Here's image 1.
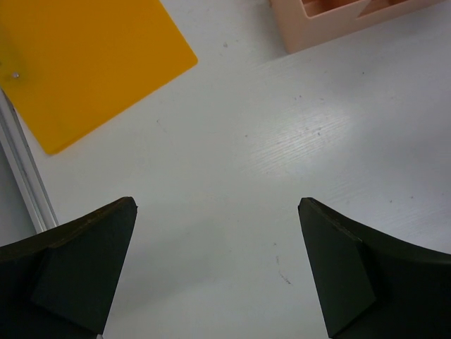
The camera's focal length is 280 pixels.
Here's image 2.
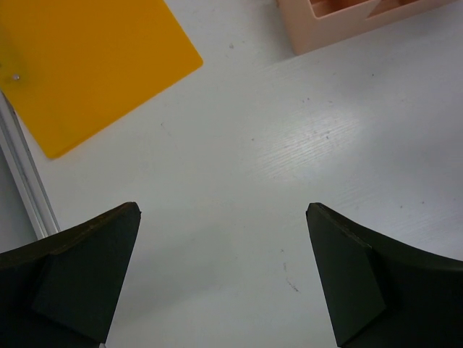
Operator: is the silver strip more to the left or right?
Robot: left
